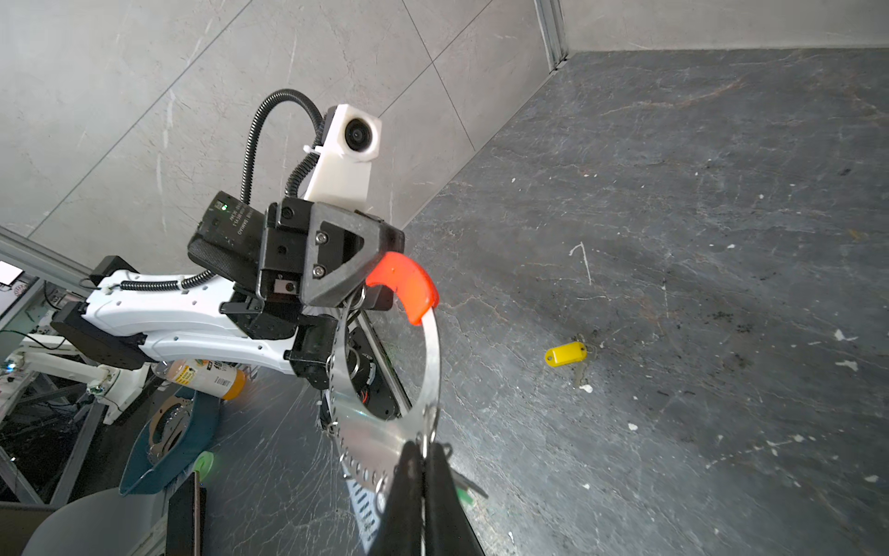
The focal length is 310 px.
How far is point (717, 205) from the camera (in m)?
0.375
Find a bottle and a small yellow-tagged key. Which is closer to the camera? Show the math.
Bottle: at (217, 379), depth ≈ 68.9 cm
Small yellow-tagged key: at (566, 354), depth ≈ 37.6 cm
Compare the depths: 37.6 < 68.9
Closer to the camera: small yellow-tagged key
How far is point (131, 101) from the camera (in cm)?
49.4
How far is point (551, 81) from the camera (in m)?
0.702
